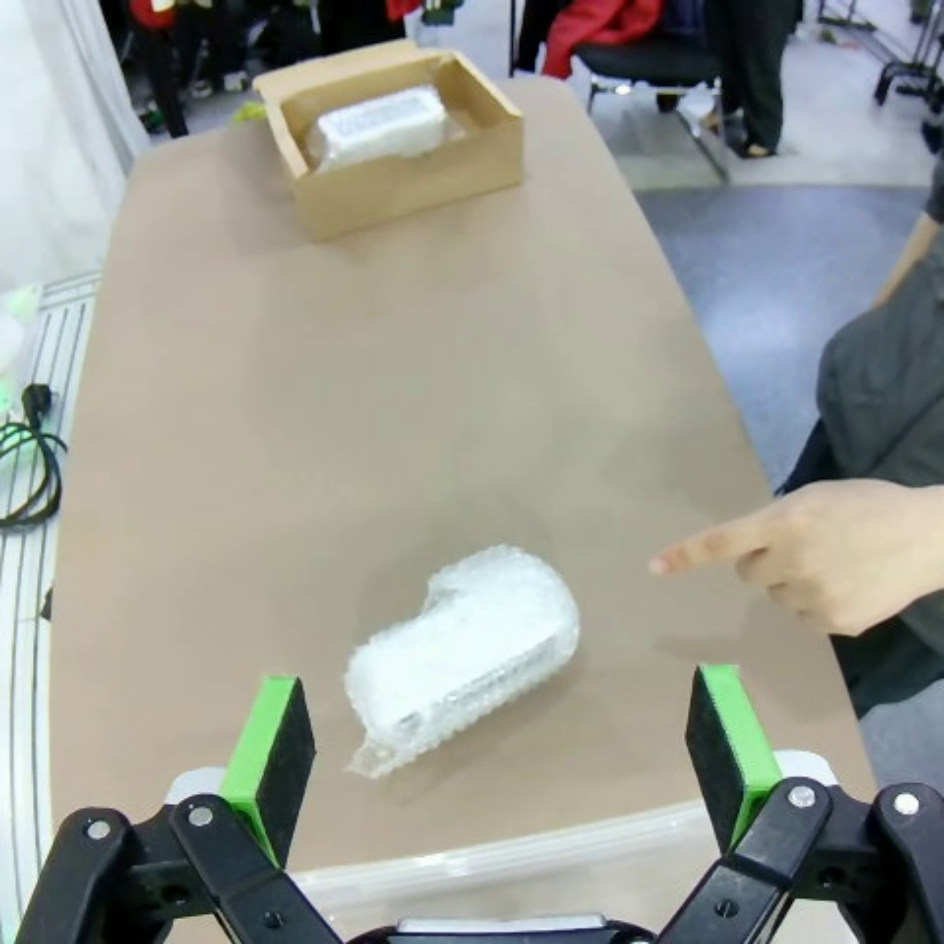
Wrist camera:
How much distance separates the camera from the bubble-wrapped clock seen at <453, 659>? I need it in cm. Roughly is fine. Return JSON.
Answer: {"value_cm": 41}
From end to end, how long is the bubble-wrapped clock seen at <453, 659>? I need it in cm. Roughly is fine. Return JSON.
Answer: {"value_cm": 15}
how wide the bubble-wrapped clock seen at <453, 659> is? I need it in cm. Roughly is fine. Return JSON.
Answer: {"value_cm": 7}
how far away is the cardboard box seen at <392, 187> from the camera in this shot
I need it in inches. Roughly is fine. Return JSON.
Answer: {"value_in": 27}
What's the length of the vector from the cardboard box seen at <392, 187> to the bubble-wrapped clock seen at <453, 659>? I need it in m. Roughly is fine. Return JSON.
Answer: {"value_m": 0.50}
